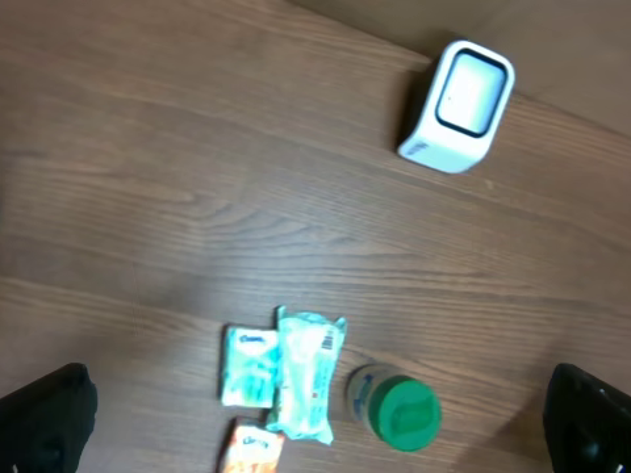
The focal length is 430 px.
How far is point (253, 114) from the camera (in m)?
0.476
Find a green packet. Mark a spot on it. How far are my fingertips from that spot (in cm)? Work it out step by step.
Where the fingertips would meet: pixel (297, 388), depth ≈ 9.5 cm
Green packet: pixel (251, 343), depth ≈ 41.9 cm
Forward = object depth - fingertip depth = 41.9 - 9.5 = 32.4 cm
Right of the fingertips ≈ -4.8 cm
Down from the fingertips ≈ 7.0 cm
Straight-line distance = sqrt(forward^2 + right^2 + down^2) = sqrt(32.4^2 + (-4.8)^2 + 7.0^2) = 33.5 cm
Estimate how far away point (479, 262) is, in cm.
53.2
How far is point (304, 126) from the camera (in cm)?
49.0
